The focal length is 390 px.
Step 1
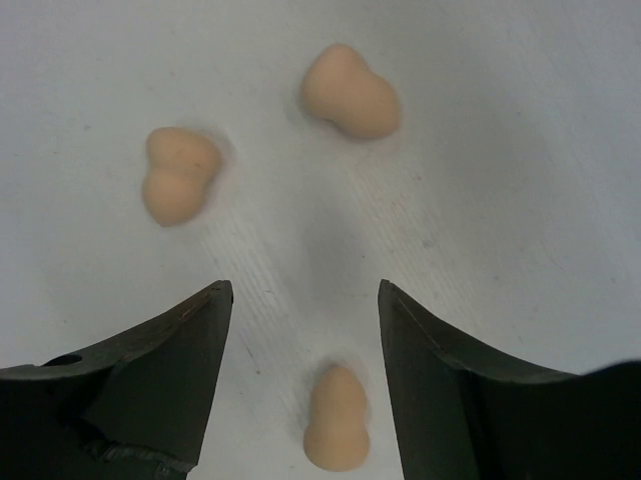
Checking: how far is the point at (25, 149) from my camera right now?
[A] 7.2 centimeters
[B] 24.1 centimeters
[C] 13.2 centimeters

[B]

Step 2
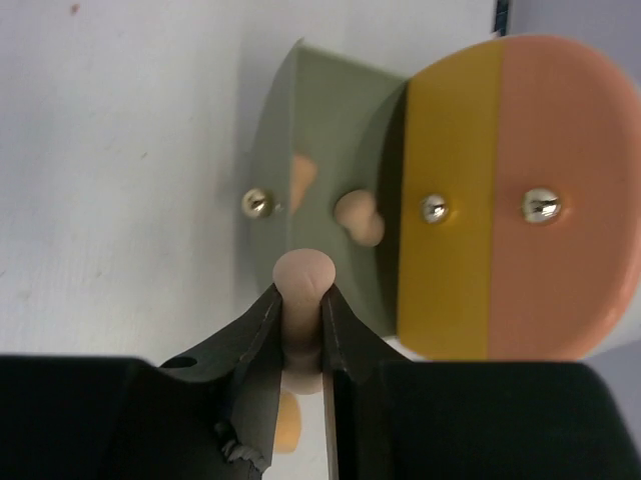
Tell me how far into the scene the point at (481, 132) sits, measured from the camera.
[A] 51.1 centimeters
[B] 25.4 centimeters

[B]

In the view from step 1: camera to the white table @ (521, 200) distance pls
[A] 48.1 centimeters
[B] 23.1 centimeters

[B]

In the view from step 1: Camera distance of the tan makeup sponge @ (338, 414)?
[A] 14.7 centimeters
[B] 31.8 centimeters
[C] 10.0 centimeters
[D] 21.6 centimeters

[D]

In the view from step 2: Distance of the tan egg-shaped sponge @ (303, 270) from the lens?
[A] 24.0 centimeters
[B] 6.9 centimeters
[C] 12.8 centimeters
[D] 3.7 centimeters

[C]

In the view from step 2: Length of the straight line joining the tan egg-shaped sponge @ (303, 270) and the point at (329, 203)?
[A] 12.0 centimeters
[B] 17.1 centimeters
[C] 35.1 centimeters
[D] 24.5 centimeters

[D]

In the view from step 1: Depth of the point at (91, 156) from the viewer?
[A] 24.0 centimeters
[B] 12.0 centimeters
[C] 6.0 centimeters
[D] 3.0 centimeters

[A]

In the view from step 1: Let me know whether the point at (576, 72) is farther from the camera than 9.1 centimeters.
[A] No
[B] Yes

[B]

